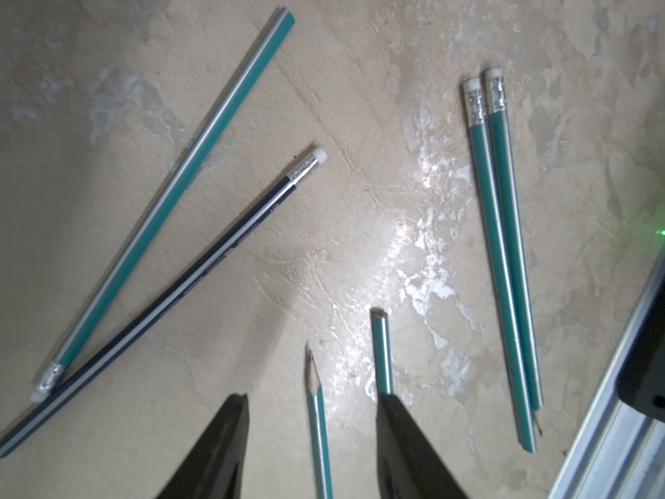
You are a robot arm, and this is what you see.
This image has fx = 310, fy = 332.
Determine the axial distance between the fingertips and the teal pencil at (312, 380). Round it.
approximately 0.04 m
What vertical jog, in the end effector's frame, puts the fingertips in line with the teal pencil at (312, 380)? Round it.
down by 0.04 m
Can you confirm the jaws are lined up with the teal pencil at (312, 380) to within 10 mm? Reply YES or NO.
NO
